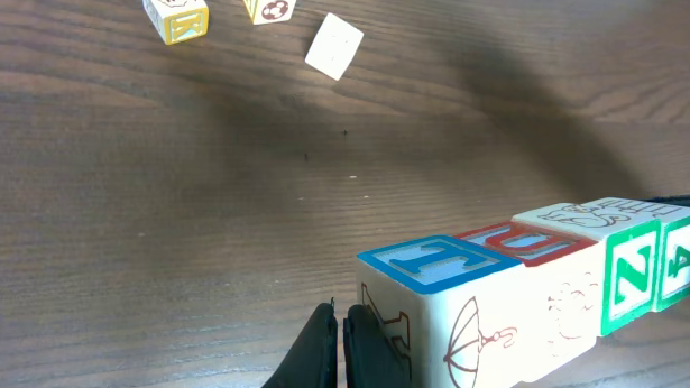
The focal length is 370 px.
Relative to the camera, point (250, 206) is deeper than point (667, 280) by 13 cm.
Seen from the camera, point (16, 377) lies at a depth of 18 cm.
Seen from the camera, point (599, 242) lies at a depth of 9 cm.
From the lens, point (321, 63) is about 28 cm away.
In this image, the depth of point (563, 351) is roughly 9 cm.
